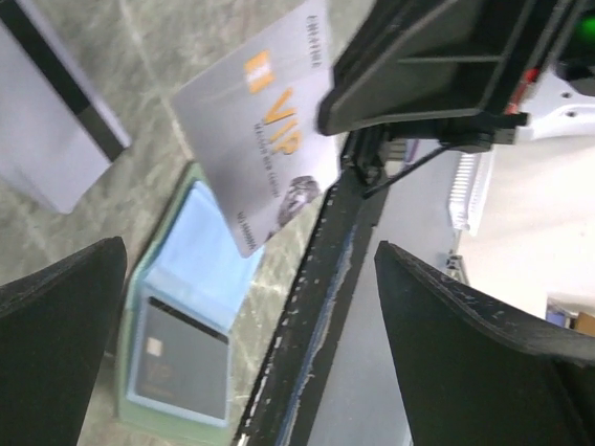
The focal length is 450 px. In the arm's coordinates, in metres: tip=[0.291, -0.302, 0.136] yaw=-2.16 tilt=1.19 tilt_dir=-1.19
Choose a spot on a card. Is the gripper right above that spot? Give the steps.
Card: pixel (244, 106)
Going straight down, the gripper lands at: (53, 228)
Error right in the image ≈ -0.016 m, ignoring height (the point only appears right of the landing spot because of the viewpoint)
Error up in the image ≈ 0.044 m
Image right, in the arm's axes = (cos(yaw), sin(yaw)) = (cos(-2.16), sin(-2.16)) = (-0.556, -0.831)
Image up, in the arm's axes = (-sin(yaw), cos(yaw)) = (0.831, -0.556)
Move = error right · image right + error up · image up = -0.016 · (-0.556, -0.831) + 0.044 · (0.831, -0.556) = (0.045, -0.011) m
Goal = tip + move = (0.291, -0.302) + (0.045, -0.011) = (0.336, -0.313) m
Length of the move = √(0.045² + (-0.011)²) = 0.046 m
Lined up (within 0.02 m)? 0.046 ≥ 0.02, so no
